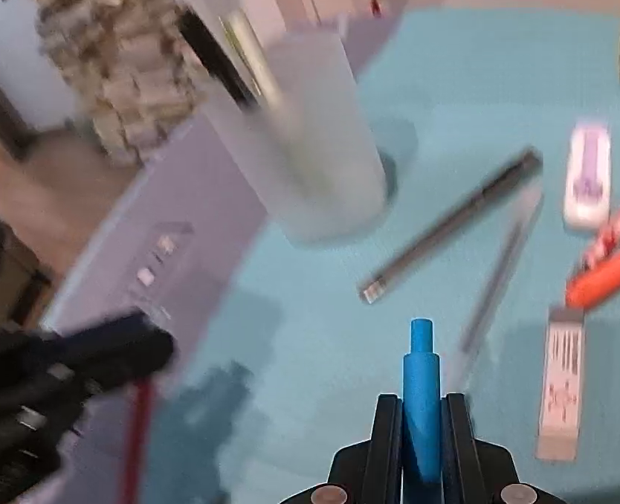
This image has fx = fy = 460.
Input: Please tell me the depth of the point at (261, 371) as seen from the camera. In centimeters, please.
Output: I'd say 22.3 cm.
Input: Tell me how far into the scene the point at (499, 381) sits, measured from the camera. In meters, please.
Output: Estimated at 0.170 m.
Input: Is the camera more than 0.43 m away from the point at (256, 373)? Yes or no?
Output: no
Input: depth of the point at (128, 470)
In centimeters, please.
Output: 21.7 cm or so.
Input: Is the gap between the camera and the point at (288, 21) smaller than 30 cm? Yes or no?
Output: no
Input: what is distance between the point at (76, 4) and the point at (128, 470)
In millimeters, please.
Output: Just about 1325 mm.
